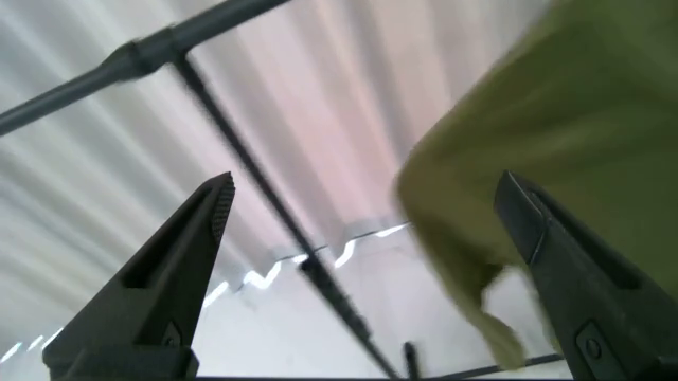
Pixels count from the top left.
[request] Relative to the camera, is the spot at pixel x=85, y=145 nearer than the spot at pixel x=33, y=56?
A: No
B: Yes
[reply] A
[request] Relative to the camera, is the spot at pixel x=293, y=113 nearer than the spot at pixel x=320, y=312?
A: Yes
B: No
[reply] A
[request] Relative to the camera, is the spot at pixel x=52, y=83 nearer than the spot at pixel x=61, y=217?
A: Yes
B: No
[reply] A
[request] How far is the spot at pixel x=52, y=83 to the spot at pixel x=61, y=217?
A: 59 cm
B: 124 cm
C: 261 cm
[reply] A
